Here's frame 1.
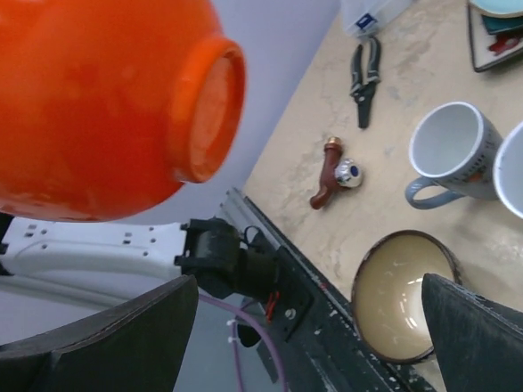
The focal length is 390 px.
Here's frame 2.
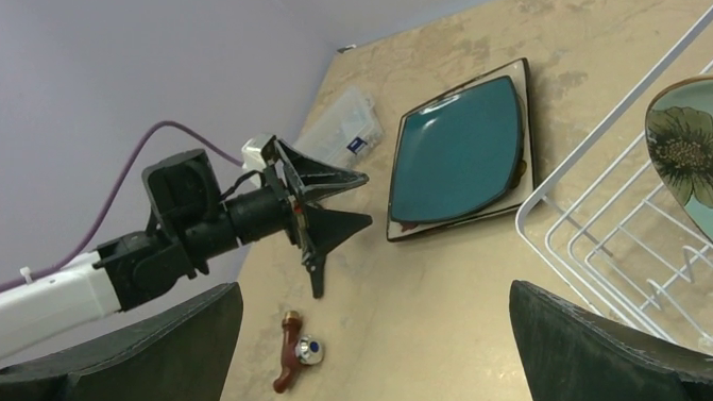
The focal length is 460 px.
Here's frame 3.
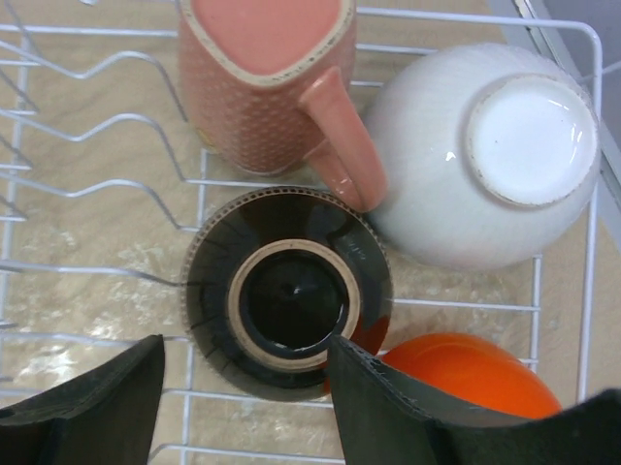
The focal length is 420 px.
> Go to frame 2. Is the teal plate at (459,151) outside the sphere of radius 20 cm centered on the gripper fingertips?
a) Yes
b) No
a
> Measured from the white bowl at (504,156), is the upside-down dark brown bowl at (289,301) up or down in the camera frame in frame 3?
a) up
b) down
b
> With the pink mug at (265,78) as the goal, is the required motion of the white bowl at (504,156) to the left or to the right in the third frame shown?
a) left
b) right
a
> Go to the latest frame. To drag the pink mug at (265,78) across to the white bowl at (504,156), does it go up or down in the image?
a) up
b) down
b
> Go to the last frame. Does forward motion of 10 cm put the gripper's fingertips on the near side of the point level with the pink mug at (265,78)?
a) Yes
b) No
b
